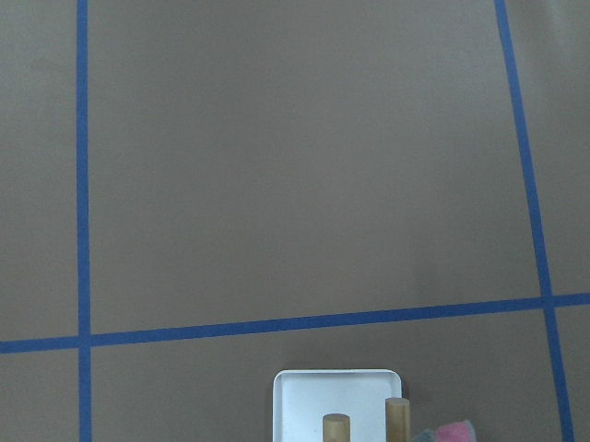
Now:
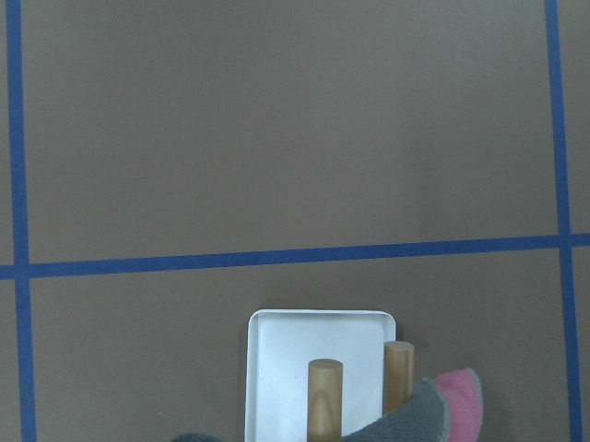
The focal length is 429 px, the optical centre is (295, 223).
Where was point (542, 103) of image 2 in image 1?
[517, 184]
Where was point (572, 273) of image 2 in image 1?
[557, 330]
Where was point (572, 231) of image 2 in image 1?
[554, 293]
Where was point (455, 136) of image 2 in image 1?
[444, 215]
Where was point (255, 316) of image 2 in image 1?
[279, 376]
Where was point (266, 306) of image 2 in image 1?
[288, 367]
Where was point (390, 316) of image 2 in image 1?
[395, 374]
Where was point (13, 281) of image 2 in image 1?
[77, 349]
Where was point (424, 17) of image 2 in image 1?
[411, 119]
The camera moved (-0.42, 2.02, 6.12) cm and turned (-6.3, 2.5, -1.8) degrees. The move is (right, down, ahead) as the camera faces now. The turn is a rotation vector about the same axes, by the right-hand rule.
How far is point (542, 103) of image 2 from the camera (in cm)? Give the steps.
Same point in image 1: (517, 184)
Lens distortion: small
Without the rotation = (517, 184) rotated by (6.3, -2.5, 1.8) degrees = (499, 144)
Disparity in x = 499 - 542 = -43 px
Pixels from centre = 499 - 295 = 204 px
Depth = (focal length * move right - pixels from centre * move ahead) / disparity = (429 * (-0.42) - 204 * 6.12) / (-43) = (-180.18 - 1248.48) / (-43) = -1428.66 / (-43) = 33.2 cm
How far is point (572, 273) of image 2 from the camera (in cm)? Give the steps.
Same point in image 1: (557, 330)
Lens distortion: small
Without the rotation = (557, 330) rotated by (6.3, -2.5, 1.8) degrees = (524, 286)
Disparity in x = 524 - 572 = -48 px
Pixels from centre = 524 - 295 = 229 px
Depth = (focal length * move right - pixels from centre * move ahead) / disparity = (429 * (-0.42) - 229 * 6.12) / (-48) = (-180.18 - 1401.48) / (-48) = -1581.66 / (-48) = 33.0 cm
